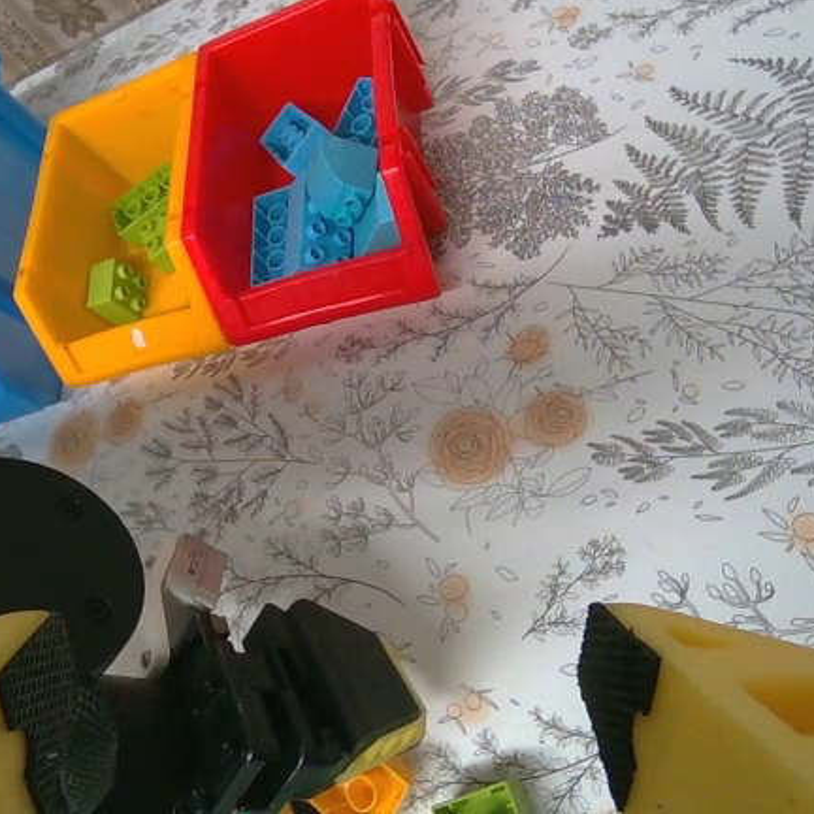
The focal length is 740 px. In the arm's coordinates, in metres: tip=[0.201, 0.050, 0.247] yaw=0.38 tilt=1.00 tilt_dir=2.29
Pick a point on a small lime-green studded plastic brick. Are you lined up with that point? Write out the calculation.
Small lime-green studded plastic brick: pixel (115, 285)
Spot straight below the gripper: (611, 703)
Gap right in the image: about -0.244 m
Gap up in the image: about 0.248 m
Image right, in the arm's axes = (cos(yaw), sin(yaw)) = (cos(0.38), sin(0.38)) = (0.929, 0.371)
Image up, in the arm's axes = (-sin(yaw), cos(yaw)) = (-0.371, 0.929)
Move = gap right * image right + gap up * image up = -0.244 * (0.929, 0.371) + 0.248 * (-0.371, 0.929) = (-0.319, 0.140) m
Goal = tip + move = (0.201, 0.050) + (-0.319, 0.140) = (-0.118, 0.190) m
Distance to move = sqrt((-0.319)^2 + 0.140^2) = 0.348 m
Lined up (within 0.02 m)? 0.348 >= 0.02, so no
